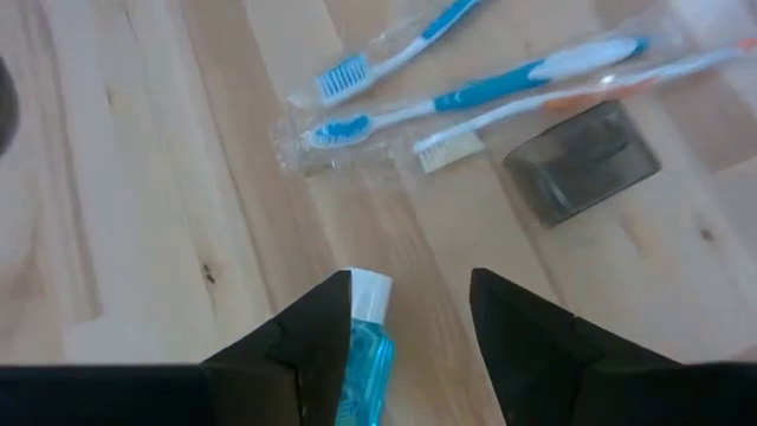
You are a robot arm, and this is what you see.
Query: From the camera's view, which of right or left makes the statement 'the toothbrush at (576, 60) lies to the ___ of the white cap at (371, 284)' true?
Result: right
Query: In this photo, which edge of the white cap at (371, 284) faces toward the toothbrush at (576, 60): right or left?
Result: right
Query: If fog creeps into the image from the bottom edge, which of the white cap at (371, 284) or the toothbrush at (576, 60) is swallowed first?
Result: the white cap
